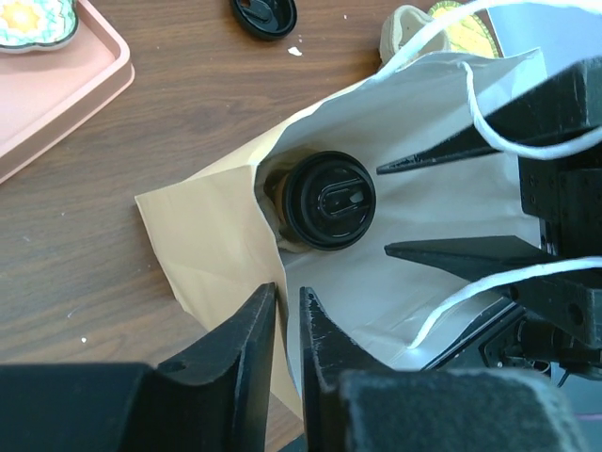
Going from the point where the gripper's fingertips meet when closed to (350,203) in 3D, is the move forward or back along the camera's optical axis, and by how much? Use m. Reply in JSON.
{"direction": "forward", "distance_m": 0.150}

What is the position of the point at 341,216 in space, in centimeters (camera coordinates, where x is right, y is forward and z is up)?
(2.8, 29.9, 1.1)

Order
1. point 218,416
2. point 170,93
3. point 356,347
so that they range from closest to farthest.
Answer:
point 218,416
point 356,347
point 170,93

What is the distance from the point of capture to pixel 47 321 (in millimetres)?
322

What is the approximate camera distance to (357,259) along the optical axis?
0.336 metres

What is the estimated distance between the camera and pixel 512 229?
10.48 inches

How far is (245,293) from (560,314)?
134 millimetres

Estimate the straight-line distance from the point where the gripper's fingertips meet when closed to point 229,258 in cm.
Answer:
4.7

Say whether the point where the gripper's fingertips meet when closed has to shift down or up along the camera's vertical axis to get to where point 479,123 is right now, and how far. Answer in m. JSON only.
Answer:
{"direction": "up", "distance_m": 0.071}

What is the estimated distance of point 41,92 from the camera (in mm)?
333

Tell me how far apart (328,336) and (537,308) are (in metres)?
0.109

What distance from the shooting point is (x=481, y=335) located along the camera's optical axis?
0.557 metres

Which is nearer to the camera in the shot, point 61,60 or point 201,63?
point 61,60

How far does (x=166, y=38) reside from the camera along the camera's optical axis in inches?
16.04

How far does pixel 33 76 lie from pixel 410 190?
35.8 cm

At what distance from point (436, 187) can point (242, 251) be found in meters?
0.200

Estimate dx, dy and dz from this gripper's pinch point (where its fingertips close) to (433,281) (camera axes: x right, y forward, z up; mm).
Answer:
(110, 148, -18)

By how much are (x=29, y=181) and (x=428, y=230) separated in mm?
361

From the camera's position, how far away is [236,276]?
0.182 m

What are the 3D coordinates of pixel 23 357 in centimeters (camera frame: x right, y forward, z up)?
(-24.4, 31.2, -11.0)

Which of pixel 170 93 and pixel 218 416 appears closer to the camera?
pixel 218 416

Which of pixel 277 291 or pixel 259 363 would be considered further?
pixel 277 291

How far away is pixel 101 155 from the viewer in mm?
361

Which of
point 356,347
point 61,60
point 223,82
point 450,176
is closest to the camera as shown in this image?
point 356,347

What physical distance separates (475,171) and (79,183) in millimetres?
354

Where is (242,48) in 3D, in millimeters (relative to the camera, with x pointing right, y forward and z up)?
(-80, 448, 222)

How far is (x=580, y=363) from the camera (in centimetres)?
48.5
